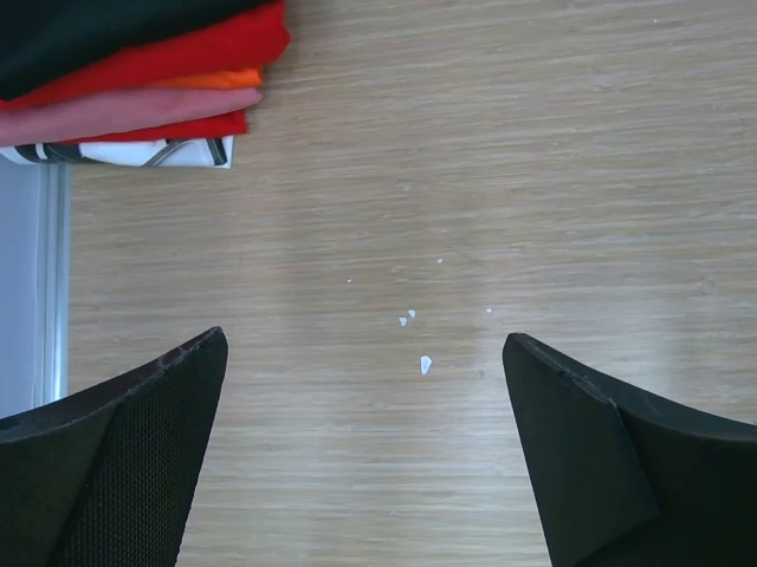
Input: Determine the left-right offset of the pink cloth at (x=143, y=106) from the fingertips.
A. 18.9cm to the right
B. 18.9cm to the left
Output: B
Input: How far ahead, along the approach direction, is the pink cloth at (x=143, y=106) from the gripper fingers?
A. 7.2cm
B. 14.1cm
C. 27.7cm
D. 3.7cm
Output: C
